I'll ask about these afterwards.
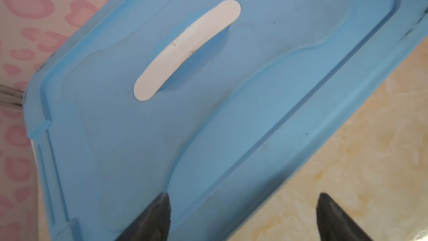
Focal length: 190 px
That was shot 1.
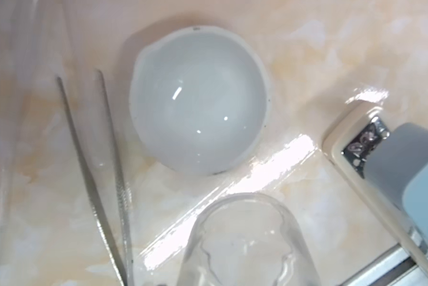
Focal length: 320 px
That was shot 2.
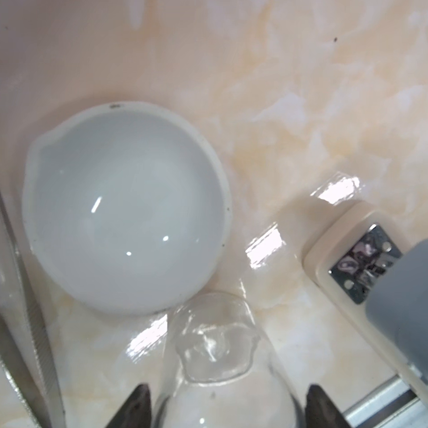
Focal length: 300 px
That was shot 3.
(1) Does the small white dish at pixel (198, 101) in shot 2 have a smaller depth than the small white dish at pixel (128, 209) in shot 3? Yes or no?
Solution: no
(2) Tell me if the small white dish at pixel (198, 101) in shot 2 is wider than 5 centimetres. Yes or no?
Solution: yes
